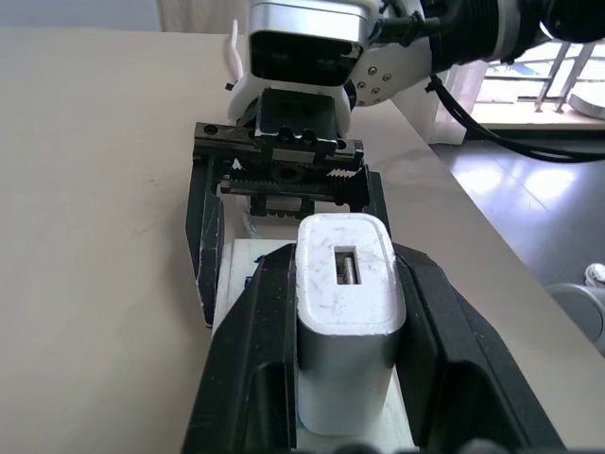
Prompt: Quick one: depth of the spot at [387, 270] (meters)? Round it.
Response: 0.08 m or so.

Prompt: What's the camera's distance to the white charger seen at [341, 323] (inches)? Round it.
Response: 3 in.

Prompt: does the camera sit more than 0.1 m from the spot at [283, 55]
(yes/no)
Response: Yes

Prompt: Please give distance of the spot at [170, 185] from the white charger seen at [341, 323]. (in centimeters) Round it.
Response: That's roughly 19 cm.

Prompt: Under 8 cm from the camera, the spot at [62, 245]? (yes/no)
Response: No

